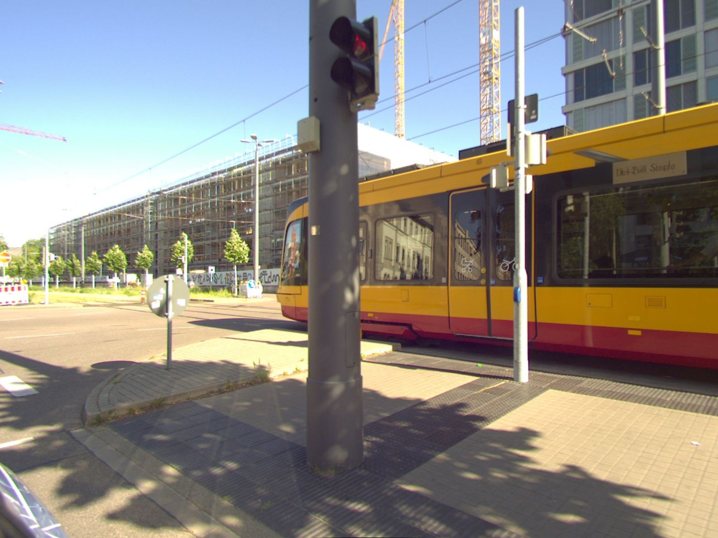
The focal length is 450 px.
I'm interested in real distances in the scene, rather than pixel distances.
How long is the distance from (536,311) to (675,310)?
1.69m

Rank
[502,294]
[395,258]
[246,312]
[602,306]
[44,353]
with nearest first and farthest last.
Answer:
1. [602,306]
2. [502,294]
3. [395,258]
4. [44,353]
5. [246,312]

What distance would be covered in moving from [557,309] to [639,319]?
102cm

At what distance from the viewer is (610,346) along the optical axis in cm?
573

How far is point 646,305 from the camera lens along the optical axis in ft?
17.8

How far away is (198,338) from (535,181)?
28.4 ft

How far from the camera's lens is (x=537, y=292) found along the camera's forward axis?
6.34 metres

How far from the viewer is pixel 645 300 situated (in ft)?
17.9

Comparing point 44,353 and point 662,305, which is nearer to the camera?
point 662,305

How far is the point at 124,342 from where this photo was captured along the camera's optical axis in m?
10.6

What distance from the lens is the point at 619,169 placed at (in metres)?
5.67

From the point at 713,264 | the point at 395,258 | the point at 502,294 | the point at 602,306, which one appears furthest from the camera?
the point at 395,258

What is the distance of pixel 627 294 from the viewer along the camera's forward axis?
5.60 meters

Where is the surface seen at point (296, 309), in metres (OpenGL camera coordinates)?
(-1.47, -0.93, -10.68)

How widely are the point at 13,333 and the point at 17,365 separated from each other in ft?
21.3

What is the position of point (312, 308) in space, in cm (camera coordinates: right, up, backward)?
(-106, -88, -1028)

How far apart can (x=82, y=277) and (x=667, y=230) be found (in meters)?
81.1

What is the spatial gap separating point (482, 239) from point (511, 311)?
1.21 m

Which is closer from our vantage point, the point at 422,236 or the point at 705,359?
the point at 705,359

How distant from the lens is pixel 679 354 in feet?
17.1

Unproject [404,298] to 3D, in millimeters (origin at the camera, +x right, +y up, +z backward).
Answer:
(843, -527, -8253)

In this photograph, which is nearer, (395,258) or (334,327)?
(395,258)

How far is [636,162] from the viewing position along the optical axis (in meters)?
5.61
